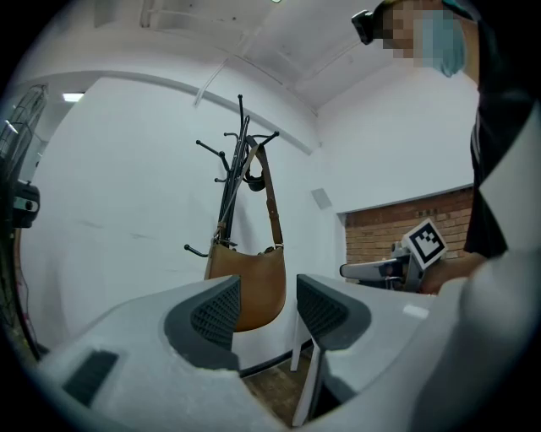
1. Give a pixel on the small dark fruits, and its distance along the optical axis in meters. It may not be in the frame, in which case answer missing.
missing
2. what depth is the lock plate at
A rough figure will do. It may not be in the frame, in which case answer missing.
missing
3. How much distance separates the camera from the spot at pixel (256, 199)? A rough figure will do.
0.90 m
